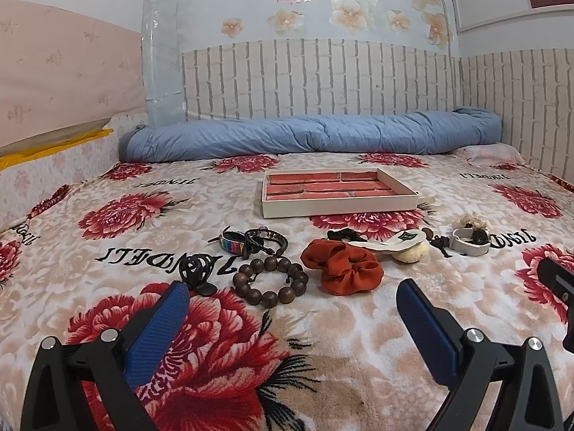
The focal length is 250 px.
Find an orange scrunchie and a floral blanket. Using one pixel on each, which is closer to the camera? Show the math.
Orange scrunchie: pixel (351, 269), depth ~ 30.1 cm
Floral blanket: pixel (319, 386), depth ~ 17.0 cm
Comparison: 17.0 < 30.1
Closer: floral blanket
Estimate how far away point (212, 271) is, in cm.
33.7
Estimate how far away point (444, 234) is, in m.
0.41
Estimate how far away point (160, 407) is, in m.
0.14
